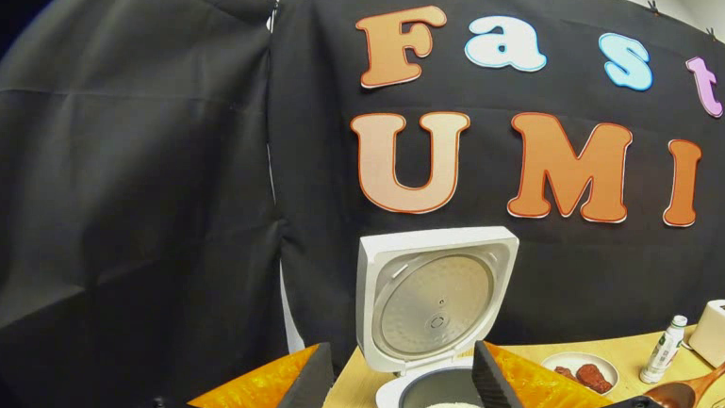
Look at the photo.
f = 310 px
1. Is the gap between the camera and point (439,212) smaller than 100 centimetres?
Yes
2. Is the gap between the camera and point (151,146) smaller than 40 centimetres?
No
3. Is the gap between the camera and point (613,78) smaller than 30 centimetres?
No
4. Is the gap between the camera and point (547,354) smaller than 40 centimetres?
No
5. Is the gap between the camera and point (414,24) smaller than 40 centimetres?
No
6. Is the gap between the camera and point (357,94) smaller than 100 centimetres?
Yes
